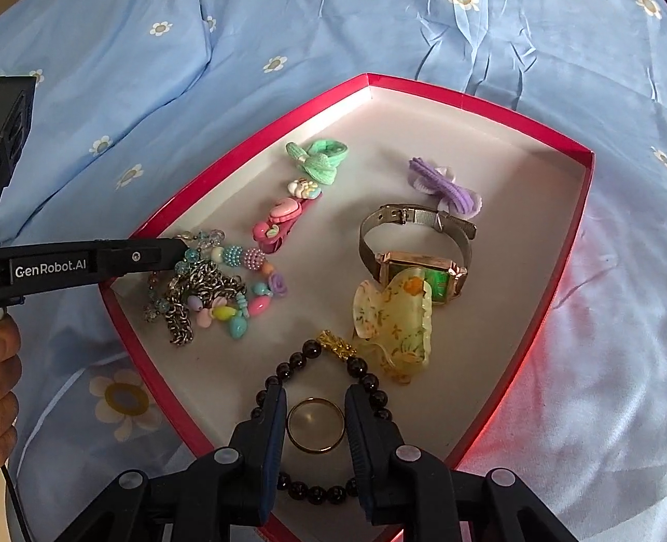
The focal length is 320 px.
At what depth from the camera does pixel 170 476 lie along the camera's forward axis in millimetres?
63

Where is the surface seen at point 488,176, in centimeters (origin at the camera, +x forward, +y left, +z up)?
(19.3, -10.5, 6.7)

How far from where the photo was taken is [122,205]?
0.973 ft

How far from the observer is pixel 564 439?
89 millimetres

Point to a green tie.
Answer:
(318, 162)

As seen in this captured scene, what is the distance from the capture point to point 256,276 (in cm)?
16.7

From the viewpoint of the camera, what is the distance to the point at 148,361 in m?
0.131

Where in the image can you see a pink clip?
(279, 218)

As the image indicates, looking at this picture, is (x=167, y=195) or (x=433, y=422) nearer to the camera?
(x=433, y=422)

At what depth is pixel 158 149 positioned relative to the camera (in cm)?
36.8

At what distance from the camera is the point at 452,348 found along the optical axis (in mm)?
127

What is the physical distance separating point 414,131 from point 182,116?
393 millimetres

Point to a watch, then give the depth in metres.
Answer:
(417,263), 0.131 metres

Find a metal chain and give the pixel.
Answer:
(196, 289)

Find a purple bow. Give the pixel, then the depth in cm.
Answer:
[445,187], 16.9 cm

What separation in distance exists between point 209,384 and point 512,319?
5.67 inches

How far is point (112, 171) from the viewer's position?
1.226 ft

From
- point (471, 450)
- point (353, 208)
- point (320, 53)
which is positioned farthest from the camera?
point (320, 53)

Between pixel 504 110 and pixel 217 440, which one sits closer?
pixel 217 440

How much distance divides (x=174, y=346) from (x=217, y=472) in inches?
4.12

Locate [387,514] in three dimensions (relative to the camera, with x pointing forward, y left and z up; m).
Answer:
(0.059, -0.014, -0.058)

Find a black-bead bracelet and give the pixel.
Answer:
[311,348]

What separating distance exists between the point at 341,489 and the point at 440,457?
0.039 metres
